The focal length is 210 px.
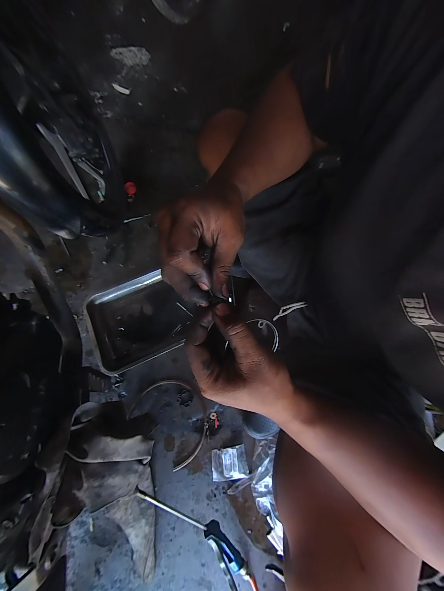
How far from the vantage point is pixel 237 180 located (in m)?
0.22

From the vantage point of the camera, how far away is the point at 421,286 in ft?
0.54

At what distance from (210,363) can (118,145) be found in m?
1.01

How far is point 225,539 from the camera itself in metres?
0.46

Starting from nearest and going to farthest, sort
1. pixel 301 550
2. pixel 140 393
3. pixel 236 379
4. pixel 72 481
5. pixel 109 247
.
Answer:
pixel 236 379, pixel 301 550, pixel 72 481, pixel 140 393, pixel 109 247

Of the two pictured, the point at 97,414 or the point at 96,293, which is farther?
the point at 96,293

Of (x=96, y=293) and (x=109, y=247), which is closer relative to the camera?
(x=96, y=293)

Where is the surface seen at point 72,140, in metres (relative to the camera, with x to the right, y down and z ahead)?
(-0.317, -0.329, 0.440)

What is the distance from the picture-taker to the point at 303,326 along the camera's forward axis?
39.7 centimetres

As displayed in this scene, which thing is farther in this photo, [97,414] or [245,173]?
[97,414]

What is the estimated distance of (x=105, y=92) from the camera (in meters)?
0.92

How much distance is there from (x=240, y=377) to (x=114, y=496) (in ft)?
0.92

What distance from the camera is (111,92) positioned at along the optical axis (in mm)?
933

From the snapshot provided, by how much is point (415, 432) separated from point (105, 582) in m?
0.76

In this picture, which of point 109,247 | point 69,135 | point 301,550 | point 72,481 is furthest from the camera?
point 109,247

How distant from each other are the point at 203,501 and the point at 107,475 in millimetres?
388

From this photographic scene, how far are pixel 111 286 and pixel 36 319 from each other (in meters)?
0.41

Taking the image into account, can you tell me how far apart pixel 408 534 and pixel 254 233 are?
0.40m

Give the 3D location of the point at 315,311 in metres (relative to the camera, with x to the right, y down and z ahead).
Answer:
(0.165, 0.028, 0.367)

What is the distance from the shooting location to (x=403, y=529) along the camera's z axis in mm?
178

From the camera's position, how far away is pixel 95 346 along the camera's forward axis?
609mm

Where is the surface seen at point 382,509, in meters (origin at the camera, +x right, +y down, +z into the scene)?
(0.142, 0.190, 0.185)

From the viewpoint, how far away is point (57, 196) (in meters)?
0.43
